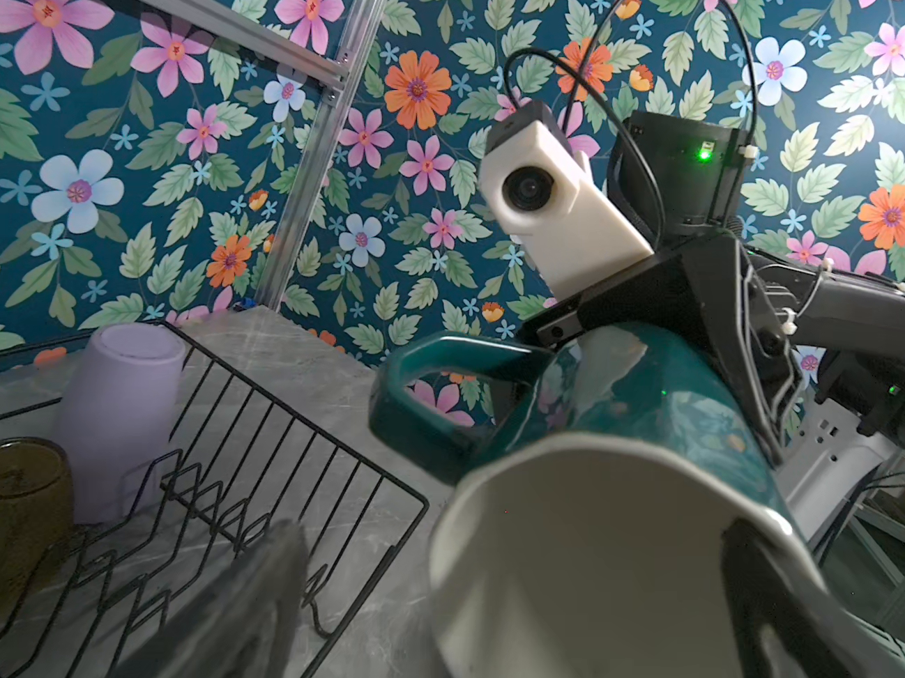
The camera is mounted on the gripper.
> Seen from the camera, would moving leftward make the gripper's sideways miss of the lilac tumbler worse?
no
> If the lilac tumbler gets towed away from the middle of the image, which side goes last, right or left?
right
